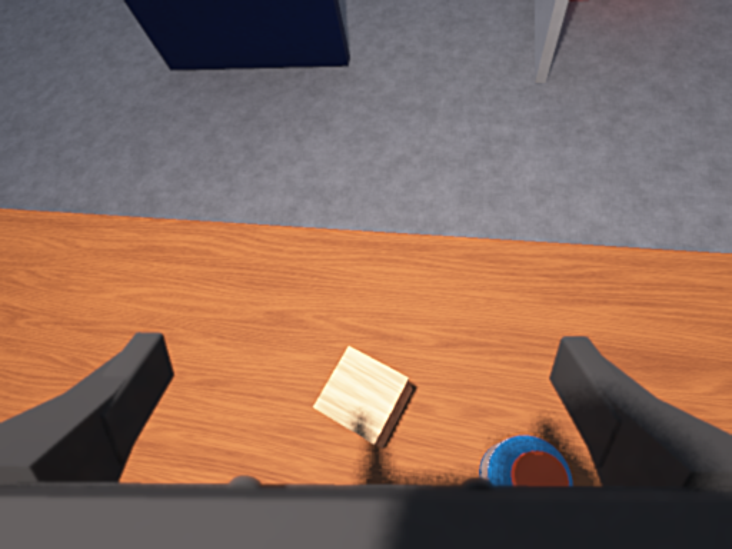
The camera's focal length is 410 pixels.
What's the depth of the block at x=365, y=396 in this frame? Use a full sentence. -> The depth at the block at x=365, y=396 is 1.1 feet.
What's the depth of the spot at x=455, y=75 in this frame? Use a full sentence. -> The depth at the spot at x=455, y=75 is 5.3 feet.
What's the depth of the spot at x=137, y=72 in this frame? Use a full sentence. -> The depth at the spot at x=137, y=72 is 6.4 feet.
What's the depth of the bottle at x=526, y=466 in this frame? Use a full sentence. -> The depth at the bottle at x=526, y=466 is 0.8 feet.
